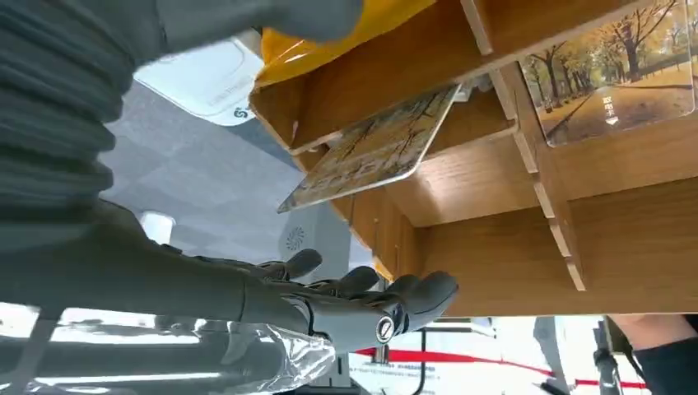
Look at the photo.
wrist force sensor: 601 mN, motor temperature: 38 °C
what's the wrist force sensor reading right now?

601 mN

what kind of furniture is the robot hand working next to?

a brown wooden shelf unit

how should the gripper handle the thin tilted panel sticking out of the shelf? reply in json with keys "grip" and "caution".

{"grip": "pinch it gently by its edge", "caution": "keep it from bending or knocking against the wooden dividers"}

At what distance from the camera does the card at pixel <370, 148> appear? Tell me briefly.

The range from the camera to the card at pixel <370, 148> is 11.7 cm.

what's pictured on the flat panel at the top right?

it shows an autumn scene with bare-branched trees and orange-yellow leaves.

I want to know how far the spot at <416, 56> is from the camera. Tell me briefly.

The distance from the camera to the spot at <416, 56> is 13.8 cm.

